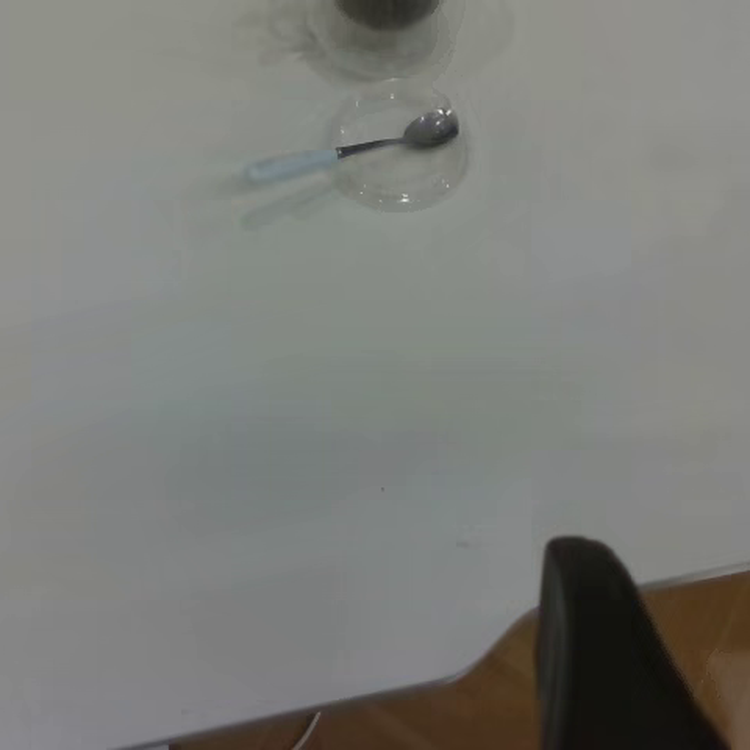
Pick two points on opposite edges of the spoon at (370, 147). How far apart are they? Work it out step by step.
Real span ≈ 12.9 cm
Endpoints: (251, 182), (457, 122)
Apparent span = √((457 - 251)² + (182 - 122)²) = 215 px
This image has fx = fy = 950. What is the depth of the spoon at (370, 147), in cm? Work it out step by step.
Depth = focal length × real span / apparent span = 950 × 12.9 / 215 = 57.0 cm
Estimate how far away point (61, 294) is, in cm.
53.3
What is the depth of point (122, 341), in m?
0.52
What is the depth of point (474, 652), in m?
0.45
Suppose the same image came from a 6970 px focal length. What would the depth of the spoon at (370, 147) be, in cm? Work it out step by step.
Depth = focal length × real span / apparent span = 6970 × 12.9 / 215 = 418.2 cm
